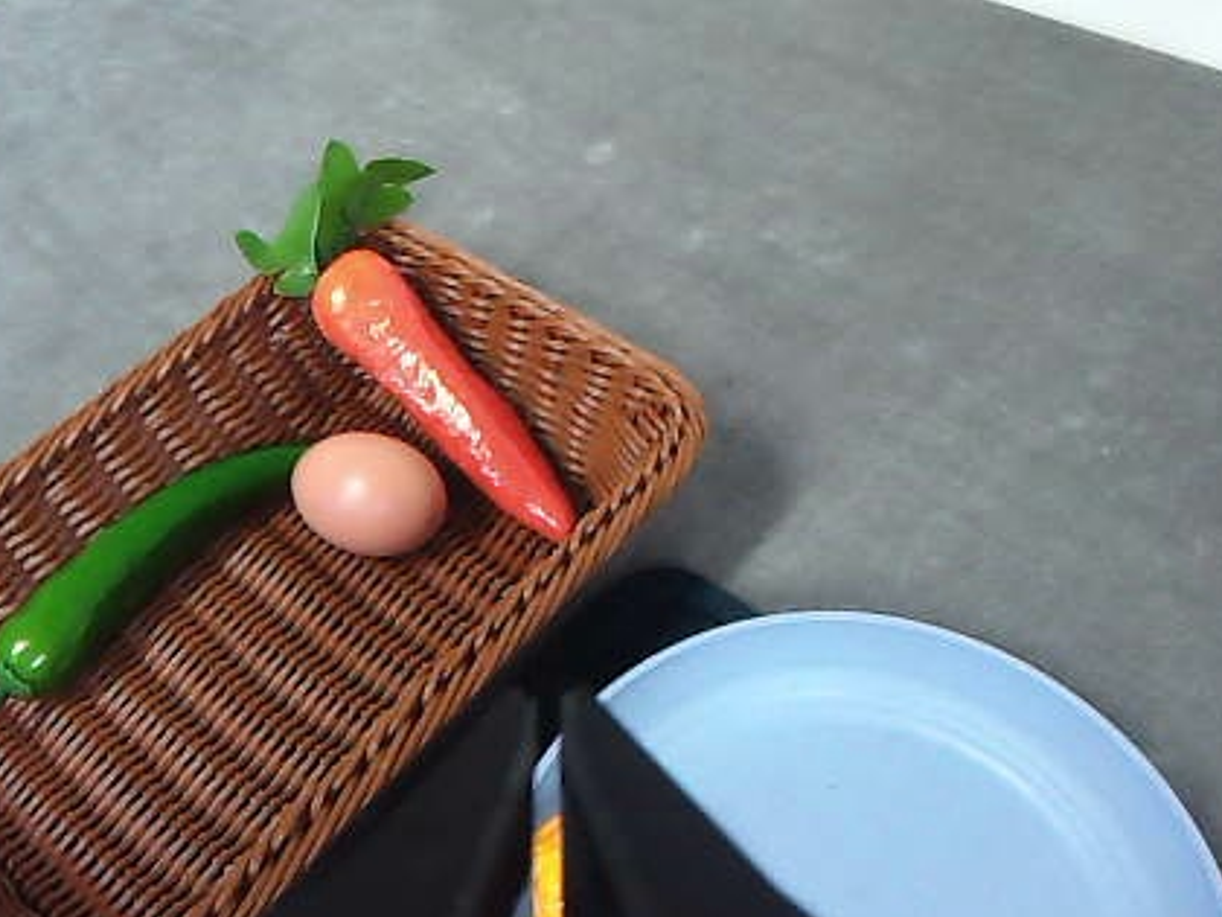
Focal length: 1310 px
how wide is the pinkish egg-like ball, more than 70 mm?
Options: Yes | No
No
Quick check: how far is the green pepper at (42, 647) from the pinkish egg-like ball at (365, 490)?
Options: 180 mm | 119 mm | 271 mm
119 mm
